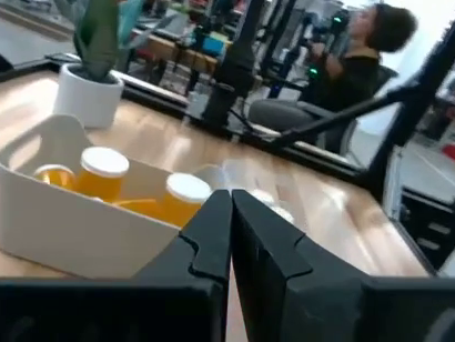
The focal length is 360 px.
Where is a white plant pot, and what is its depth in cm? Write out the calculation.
Pixel: (88, 99)
Edges: (58, 90), (117, 104)
Span in the image = sqrt((117 - 58)^2 + (104 - 90)^2) = 61 px
True span: about 9.3 cm
Depth = focal length * true span / span in the image = 360 * 9.3 / 61 = 54.9 cm
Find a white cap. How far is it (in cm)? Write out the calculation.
Pixel: (103, 160)
Edges: (81, 156), (128, 168)
Span in the image = sqrt((128 - 81)^2 + (168 - 156)^2) = 49 px
True span: about 4.6 cm
Depth = focal length * true span / span in the image = 360 * 4.6 / 49 = 33.8 cm
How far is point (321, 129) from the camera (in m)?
0.748
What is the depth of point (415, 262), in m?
0.552
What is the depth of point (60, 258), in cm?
30.0
